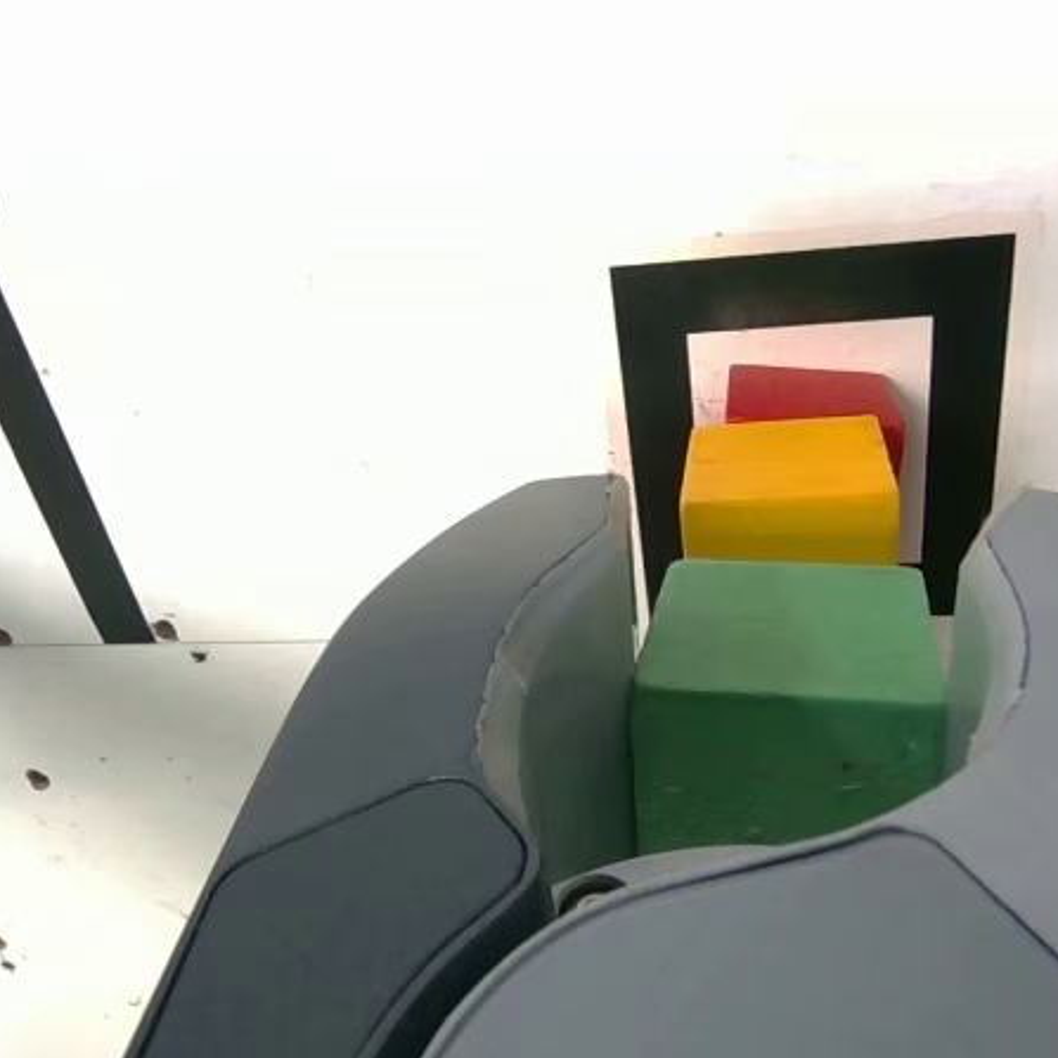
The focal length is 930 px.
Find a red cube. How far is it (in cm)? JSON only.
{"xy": [763, 391], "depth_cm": 23.8}
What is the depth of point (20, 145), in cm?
23.5
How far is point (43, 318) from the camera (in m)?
0.257
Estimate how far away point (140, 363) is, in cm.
26.1
